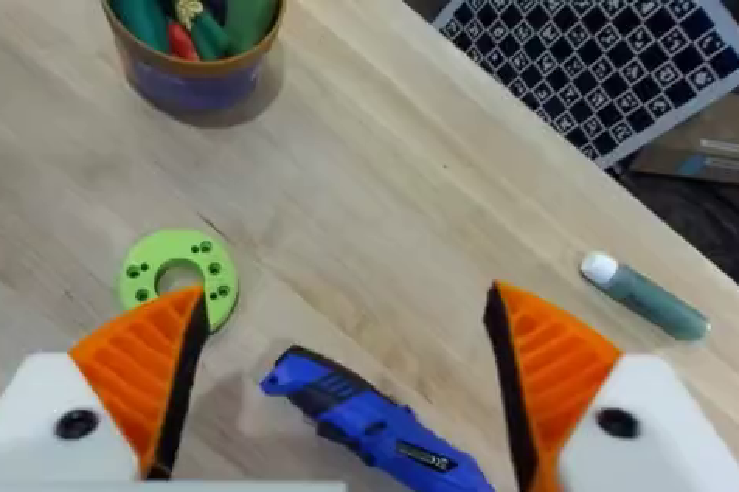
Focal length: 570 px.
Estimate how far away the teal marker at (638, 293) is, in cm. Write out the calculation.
Physical size ≈ 13.7 cm
Edges: (582, 258), (703, 334)
Size in pixels = √((703 - 582)² + (334 - 258)²) = 143 px
Distance from the camera = focal length × physical size / size in pixels = 570 × 13.7 / 143 = 54.6 cm
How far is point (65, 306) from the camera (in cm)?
43.1
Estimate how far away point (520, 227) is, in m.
0.556
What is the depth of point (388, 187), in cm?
53.0
